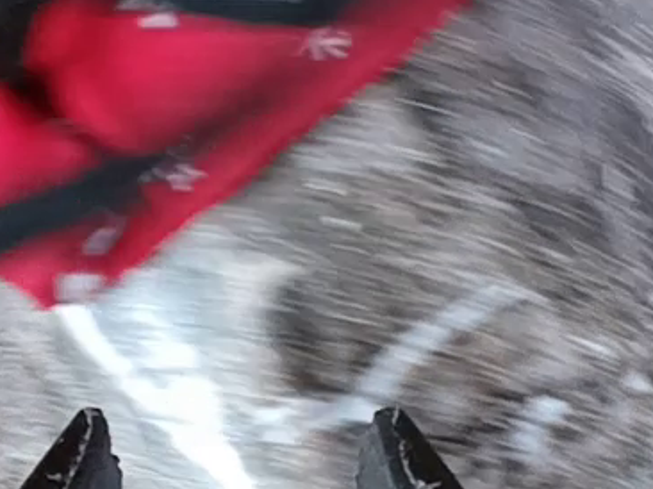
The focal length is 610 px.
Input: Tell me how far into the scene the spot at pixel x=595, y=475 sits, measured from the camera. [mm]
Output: Maybe 141 mm.
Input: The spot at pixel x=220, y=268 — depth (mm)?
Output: Roughly 147 mm.
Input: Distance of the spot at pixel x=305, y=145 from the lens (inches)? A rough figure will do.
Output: Roughly 6 in.
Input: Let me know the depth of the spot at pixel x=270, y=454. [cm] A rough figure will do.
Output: 15 cm, roughly.
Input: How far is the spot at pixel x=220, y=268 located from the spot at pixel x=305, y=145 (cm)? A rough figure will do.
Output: I get 4 cm.
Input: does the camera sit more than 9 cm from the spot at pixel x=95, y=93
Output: Yep.
